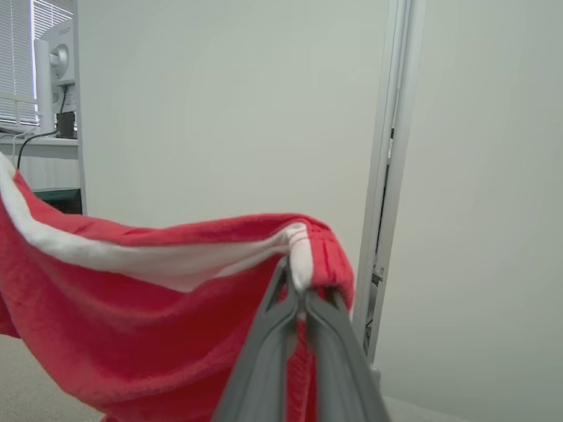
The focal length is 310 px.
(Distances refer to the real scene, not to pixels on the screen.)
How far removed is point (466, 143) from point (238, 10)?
63.9cm

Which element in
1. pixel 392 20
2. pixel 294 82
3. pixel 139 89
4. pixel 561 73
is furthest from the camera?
pixel 139 89

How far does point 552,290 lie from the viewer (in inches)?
21.73

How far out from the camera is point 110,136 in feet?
3.397

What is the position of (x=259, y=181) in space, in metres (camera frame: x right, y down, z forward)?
(-0.058, -0.077, 0.816)

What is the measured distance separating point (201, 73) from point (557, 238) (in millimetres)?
919

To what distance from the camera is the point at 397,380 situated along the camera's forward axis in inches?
27.50

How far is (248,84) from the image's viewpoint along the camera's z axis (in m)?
0.810

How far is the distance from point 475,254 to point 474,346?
0.678ft

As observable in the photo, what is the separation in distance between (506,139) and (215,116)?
68.9cm

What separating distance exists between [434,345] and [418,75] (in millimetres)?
597

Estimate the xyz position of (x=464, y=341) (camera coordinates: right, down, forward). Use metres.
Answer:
(0.406, 0.289, 0.628)

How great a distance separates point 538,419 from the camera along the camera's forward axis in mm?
565

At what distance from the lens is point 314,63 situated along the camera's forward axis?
73.3 centimetres

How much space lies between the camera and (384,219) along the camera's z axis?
0.694 metres

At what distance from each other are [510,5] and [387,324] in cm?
70.0

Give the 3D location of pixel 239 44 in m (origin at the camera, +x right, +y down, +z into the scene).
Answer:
(-0.105, -0.422, 0.812)

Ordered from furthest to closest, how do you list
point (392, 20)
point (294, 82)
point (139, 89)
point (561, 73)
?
point (139, 89) > point (294, 82) > point (392, 20) > point (561, 73)

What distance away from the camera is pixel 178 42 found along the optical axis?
895 millimetres

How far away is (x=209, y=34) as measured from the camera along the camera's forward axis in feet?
2.786

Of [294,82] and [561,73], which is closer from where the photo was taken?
[561,73]

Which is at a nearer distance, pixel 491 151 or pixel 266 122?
pixel 491 151

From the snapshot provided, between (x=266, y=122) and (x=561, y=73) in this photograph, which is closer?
(x=561, y=73)
